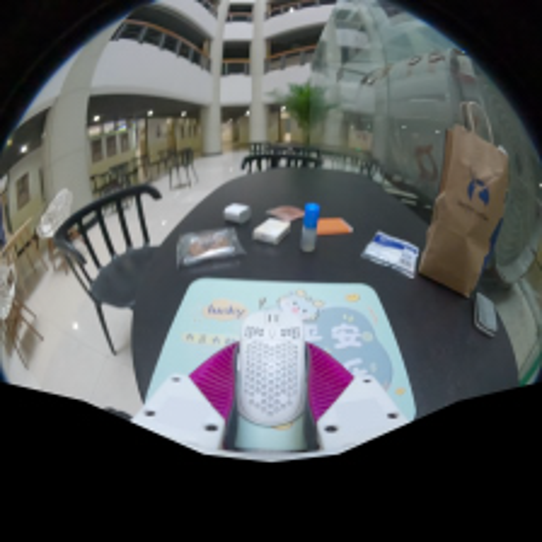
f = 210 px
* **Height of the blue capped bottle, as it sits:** 8 centimeters
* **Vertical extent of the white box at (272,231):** 2 centimeters
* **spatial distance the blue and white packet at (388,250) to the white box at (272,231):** 23 centimeters
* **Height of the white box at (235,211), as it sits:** 3 centimeters
